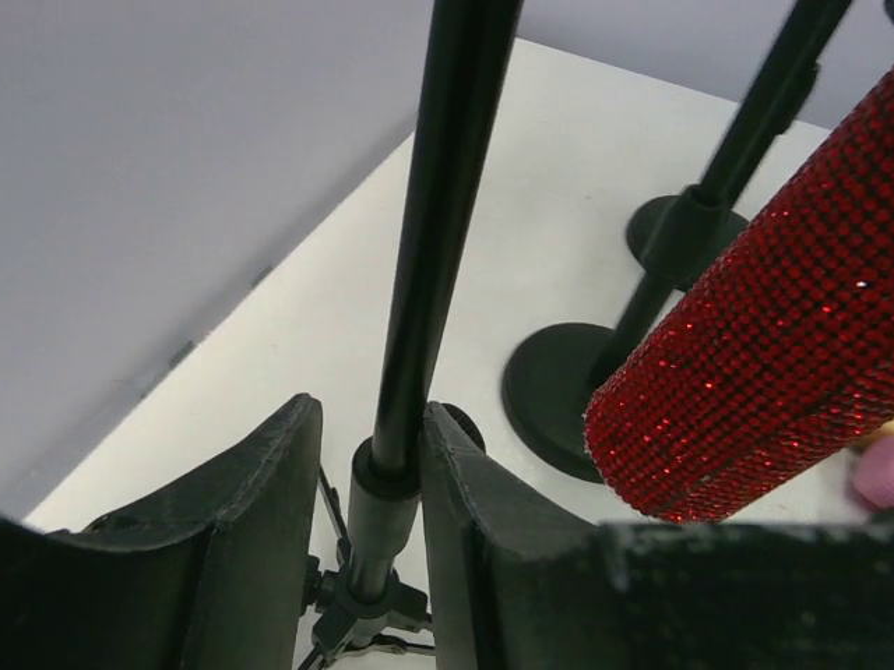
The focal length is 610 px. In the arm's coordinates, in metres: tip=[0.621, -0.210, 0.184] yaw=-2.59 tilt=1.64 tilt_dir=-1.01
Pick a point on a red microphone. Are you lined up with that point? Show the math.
Red microphone: at (820, 331)
Where the gripper would land if lowered straight down: (347, 631)
Error right in the image ≈ 0.069 m
Error up in the image ≈ -0.023 m (measured parallel to the ground, though from here the point appears above the landing spot)
Image right, in the arm's axes = (cos(yaw), sin(yaw)) = (cos(-2.59), sin(-2.59)) = (-0.852, -0.524)
Image up, in the arm's axes = (-sin(yaw), cos(yaw)) = (0.524, -0.852)
Move = error right · image right + error up · image up = 0.069 · (-0.852, -0.524) + (-0.023) · (0.524, -0.852) = (-0.071, -0.017) m
Target = tip + move = (0.621, -0.210) + (-0.071, -0.017) = (0.550, -0.227) m
Length of the move = √((-0.071)² + (-0.017)²) = 0.073 m
Lined up (within 0.02 m)? 0.073 ≥ 0.02, so no
